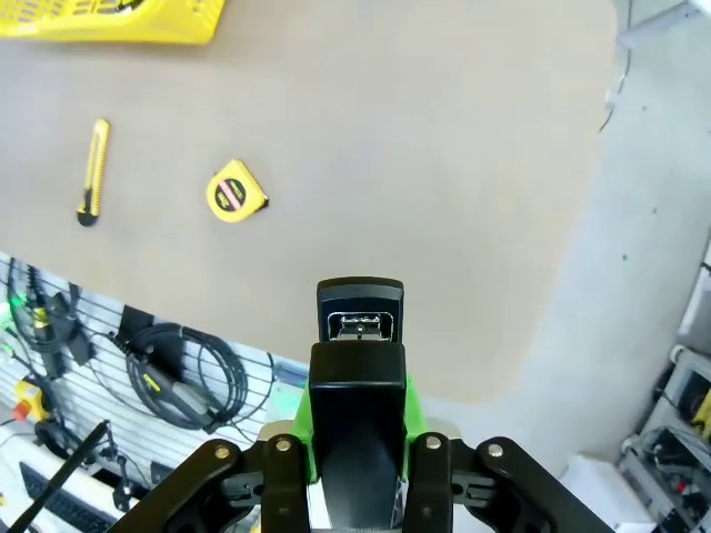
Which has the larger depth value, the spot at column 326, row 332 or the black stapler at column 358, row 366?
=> The spot at column 326, row 332
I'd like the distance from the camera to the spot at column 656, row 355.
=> 139.7 cm
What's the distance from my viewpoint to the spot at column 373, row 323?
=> 13.6 cm
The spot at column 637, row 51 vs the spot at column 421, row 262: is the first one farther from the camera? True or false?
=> True
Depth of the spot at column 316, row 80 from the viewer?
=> 41.8 cm
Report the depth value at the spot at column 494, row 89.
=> 41.2 cm
